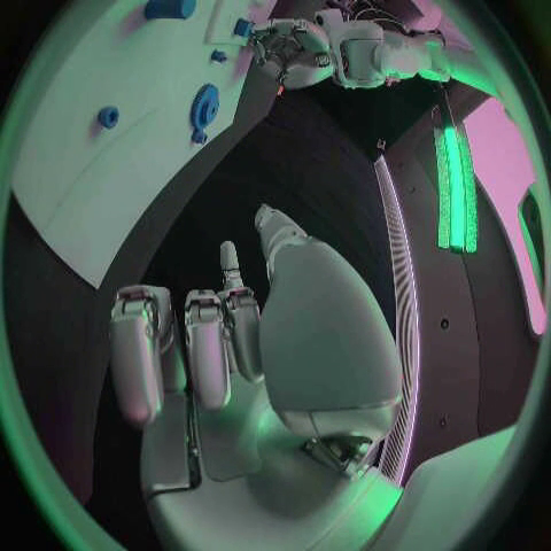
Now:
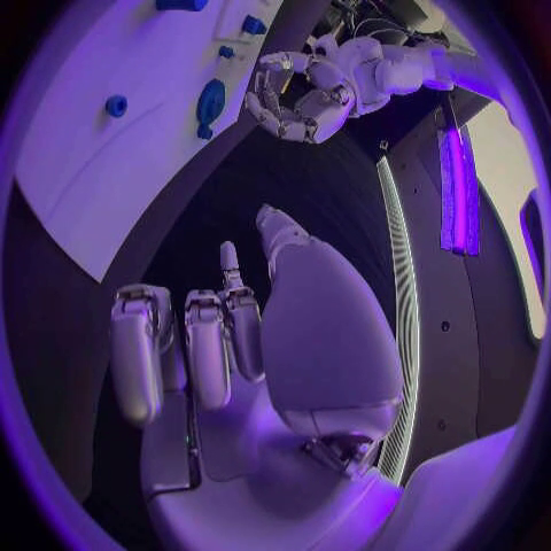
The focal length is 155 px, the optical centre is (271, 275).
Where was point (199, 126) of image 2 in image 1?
[193, 131]
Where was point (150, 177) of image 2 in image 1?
[146, 183]
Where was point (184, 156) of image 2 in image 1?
[179, 161]
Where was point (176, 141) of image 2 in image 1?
[170, 147]
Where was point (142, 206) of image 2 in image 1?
[138, 211]
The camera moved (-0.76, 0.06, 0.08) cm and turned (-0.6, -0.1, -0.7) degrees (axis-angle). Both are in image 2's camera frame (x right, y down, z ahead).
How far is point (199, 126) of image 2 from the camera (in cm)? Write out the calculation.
Match in image 1: (193, 131)
Lens distortion: too large to triangulate
Depth ≈ 18.5 cm
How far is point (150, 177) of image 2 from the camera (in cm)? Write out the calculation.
Match in image 1: (146, 183)
Lens distortion: too large to triangulate
Depth ≈ 14.6 cm
